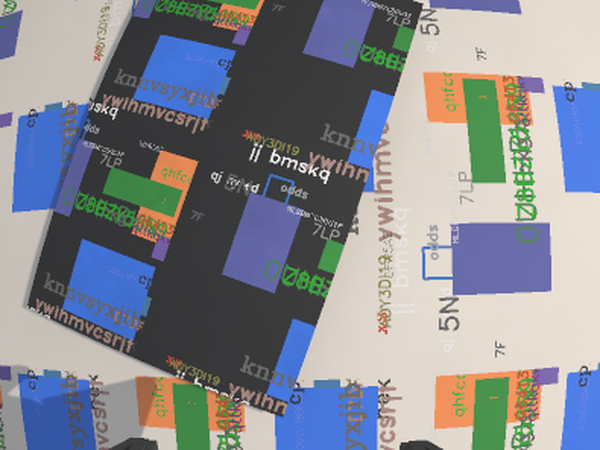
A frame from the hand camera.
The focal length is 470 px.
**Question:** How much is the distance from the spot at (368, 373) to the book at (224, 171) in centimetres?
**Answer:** 11.9 cm.

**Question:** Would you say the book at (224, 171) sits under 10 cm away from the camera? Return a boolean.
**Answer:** False

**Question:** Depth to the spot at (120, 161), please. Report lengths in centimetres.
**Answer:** 22.4 cm.

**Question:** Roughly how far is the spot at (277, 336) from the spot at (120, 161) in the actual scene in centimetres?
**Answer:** 11.6 cm.

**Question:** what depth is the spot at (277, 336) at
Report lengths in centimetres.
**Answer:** 21.0 cm.

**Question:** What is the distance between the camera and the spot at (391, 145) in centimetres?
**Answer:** 22.9 cm.

